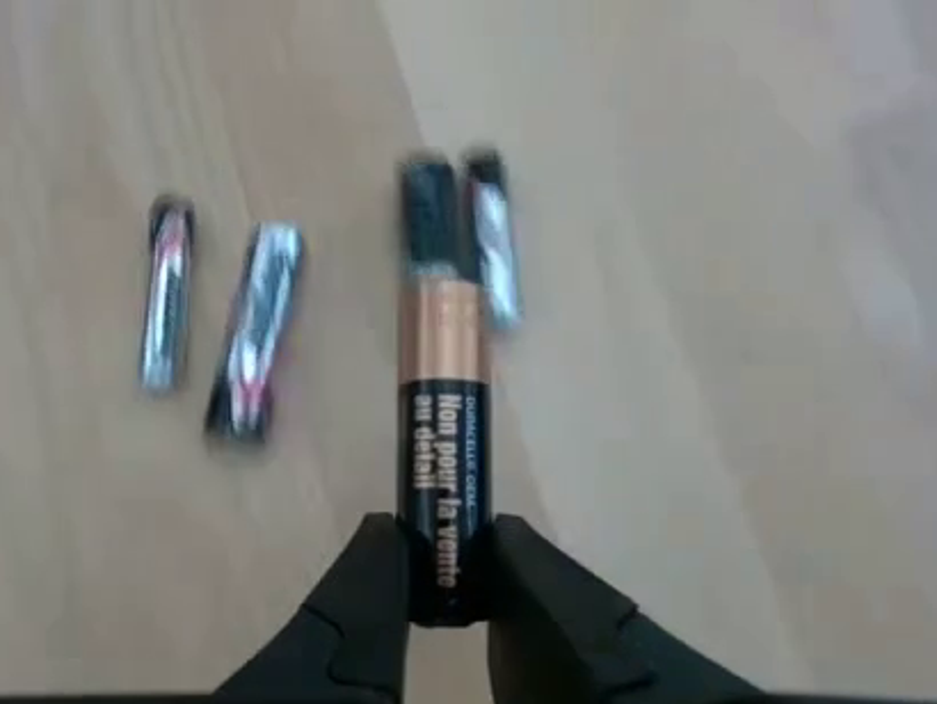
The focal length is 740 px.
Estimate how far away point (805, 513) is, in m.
0.175
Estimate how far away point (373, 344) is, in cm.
17.8
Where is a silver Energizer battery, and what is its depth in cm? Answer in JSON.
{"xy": [174, 225], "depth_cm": 17.7}
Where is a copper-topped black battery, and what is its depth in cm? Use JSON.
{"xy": [444, 309], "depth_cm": 10.1}
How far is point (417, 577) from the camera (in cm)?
9.8
